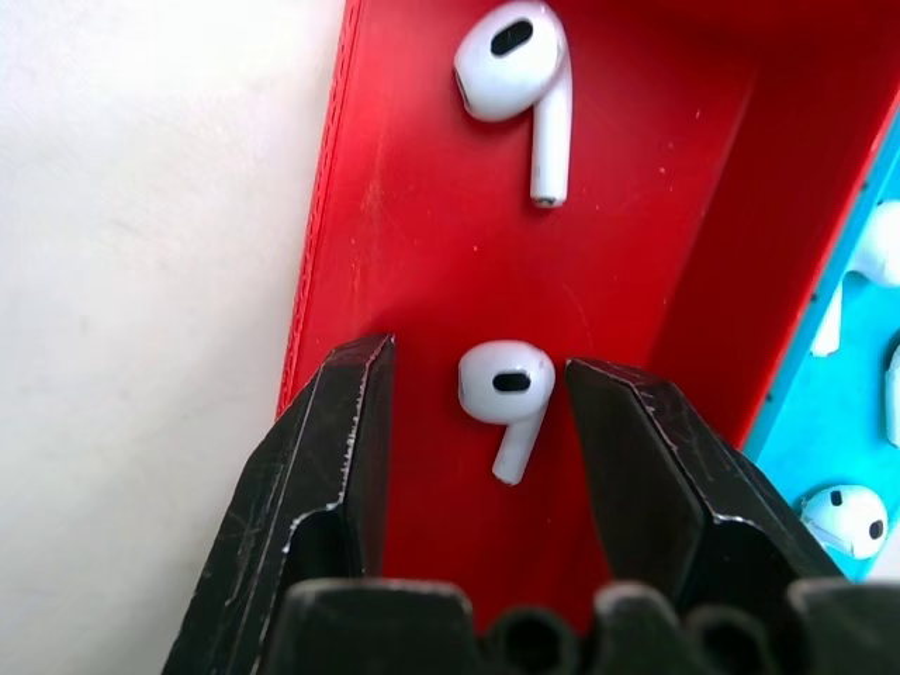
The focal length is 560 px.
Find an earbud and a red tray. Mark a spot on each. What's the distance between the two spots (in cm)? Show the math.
Earbud: pixel (511, 63), depth ≈ 8.1 cm
Red tray: pixel (733, 123), depth ≈ 9.7 cm
Offset across the image ≈ 4.1 cm
Depth offset = 9.7 - 8.1 = 1.6 cm
Distance = √(offset across the image² + depth offset²) = √(4.1² + 1.6²) = 4.4 cm
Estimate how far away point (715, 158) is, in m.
0.099
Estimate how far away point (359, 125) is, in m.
0.091
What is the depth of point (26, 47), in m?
0.086
